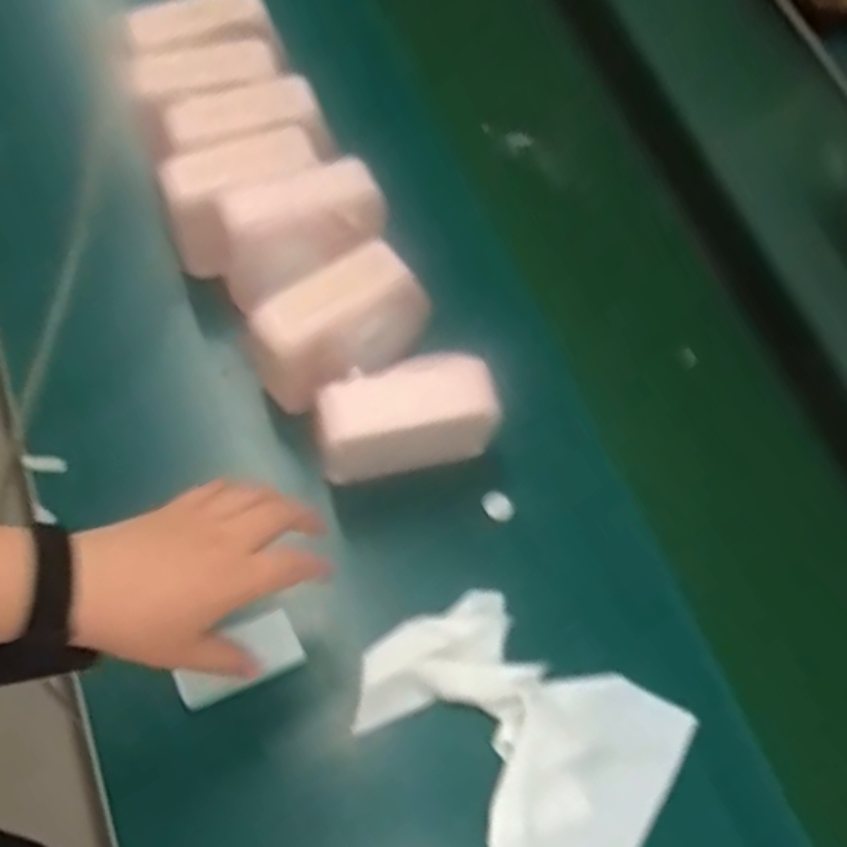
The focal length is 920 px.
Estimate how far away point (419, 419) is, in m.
0.66
